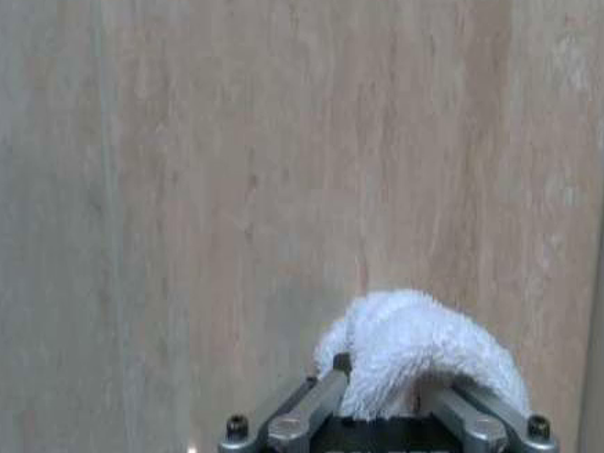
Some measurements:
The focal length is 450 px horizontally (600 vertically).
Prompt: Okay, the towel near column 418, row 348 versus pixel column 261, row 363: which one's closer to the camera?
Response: The towel near column 418, row 348

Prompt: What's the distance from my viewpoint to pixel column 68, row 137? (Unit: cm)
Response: 18 centimetres

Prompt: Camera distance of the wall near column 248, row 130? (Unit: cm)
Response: 19 centimetres

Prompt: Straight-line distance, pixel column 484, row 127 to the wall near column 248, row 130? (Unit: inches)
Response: 4 inches

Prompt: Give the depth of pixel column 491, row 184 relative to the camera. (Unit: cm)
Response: 21 centimetres

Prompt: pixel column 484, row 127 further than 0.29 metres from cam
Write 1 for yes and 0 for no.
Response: 0

